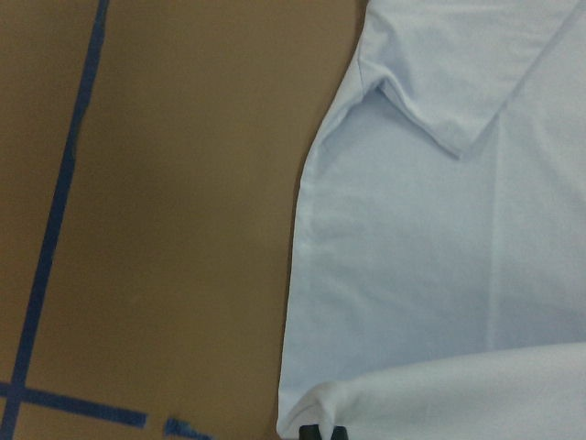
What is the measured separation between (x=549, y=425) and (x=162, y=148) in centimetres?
30.5

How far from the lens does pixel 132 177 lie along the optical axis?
299 mm

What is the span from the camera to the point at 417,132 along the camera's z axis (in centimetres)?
30.3

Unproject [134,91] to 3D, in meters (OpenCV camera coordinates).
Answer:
(-0.113, -0.093, 0.303)

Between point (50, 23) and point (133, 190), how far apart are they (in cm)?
13.6

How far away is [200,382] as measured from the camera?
0.957 feet

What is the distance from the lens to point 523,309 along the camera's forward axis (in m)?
0.294

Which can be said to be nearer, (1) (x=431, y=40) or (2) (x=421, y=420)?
(2) (x=421, y=420)

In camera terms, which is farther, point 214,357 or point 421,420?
point 214,357

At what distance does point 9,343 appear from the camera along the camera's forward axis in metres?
0.292

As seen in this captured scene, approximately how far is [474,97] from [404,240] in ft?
0.376

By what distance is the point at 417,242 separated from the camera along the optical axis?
0.979 ft

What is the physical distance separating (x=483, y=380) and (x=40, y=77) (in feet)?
1.167

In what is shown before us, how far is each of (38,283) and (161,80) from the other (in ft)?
0.544

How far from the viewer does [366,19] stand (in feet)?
1.006

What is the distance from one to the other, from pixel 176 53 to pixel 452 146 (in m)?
0.208

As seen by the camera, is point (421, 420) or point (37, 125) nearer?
point (421, 420)

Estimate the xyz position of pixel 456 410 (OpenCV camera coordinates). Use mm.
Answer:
(92, 105, 239)

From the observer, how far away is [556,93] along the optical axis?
0.997ft

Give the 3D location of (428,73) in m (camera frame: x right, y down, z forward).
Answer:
(0.096, -0.107, 0.305)

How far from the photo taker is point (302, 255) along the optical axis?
0.976 ft
